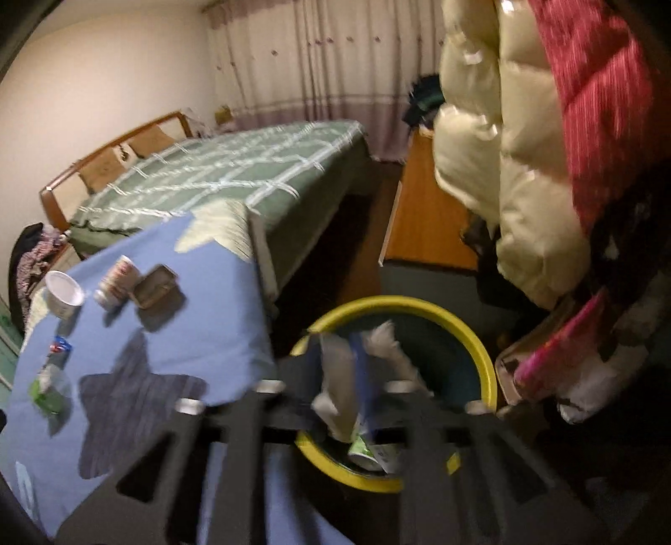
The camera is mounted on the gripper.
[INFO] depth to the yellow-rimmed trash bin at (481, 347): 25.8cm
[INFO] distance the yellow-rimmed trash bin at (481, 347) to the point at (173, 187): 159.2cm
[INFO] the point at (338, 84) distance to camera: 224.0cm
